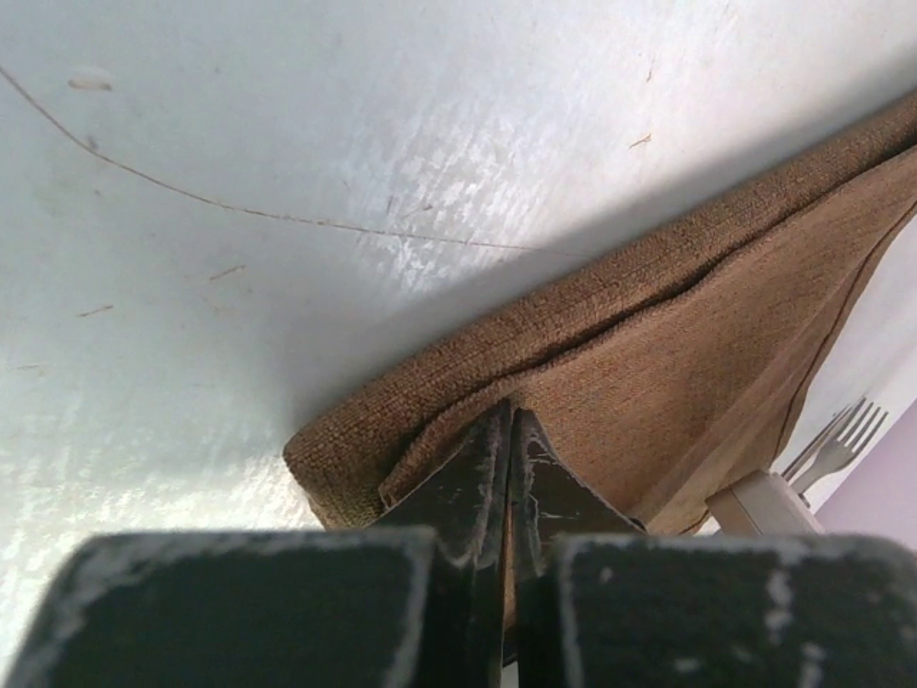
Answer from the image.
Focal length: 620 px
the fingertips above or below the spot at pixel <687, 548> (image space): Above.
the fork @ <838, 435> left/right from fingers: 26.3 cm to the right.
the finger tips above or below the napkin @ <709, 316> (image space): Below.
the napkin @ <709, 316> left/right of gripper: Right.
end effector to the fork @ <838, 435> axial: 17.9 cm.
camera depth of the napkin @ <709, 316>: 16.9 cm.
